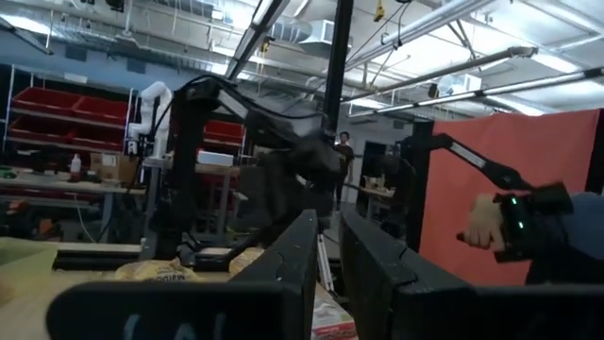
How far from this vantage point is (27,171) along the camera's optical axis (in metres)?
2.572

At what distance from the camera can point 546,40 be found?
3241mm

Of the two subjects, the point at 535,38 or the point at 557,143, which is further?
the point at 535,38

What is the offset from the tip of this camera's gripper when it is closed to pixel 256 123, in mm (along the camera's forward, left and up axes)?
(430, 95, 107)

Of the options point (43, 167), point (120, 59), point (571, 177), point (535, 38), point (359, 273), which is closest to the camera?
point (359, 273)

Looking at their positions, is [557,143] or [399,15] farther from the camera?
[399,15]

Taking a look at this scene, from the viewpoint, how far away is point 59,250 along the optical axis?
2.234ft

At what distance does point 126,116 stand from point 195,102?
11.422 feet

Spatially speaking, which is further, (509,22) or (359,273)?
(509,22)

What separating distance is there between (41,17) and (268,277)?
17.099 ft

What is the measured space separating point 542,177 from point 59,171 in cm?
378.1

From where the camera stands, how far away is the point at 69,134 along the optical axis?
3.379m

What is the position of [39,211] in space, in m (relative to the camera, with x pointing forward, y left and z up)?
(2.135, 1.873, -0.267)

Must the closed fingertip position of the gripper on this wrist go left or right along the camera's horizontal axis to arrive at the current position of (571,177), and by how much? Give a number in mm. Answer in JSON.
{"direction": "right", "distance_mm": 1433}

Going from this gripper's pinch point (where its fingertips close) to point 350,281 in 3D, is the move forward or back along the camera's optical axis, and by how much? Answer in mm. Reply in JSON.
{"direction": "back", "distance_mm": 20}

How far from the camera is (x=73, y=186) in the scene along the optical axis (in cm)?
243.4

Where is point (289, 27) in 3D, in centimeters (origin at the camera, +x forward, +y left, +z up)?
(341.1, 16.9, 162.8)

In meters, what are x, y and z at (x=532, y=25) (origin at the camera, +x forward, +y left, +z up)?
(3.057, -2.312, 1.490)

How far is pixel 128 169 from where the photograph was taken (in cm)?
281.8

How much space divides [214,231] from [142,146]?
1075 mm

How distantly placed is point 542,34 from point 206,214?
13.064ft

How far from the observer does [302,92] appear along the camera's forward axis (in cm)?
498.6

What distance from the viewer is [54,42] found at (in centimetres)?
410.5

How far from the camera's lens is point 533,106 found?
414.4 cm

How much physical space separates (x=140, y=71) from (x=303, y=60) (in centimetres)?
237.6

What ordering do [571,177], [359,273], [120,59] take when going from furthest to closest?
[120,59] → [571,177] → [359,273]

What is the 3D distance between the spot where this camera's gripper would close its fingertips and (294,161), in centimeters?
38.7
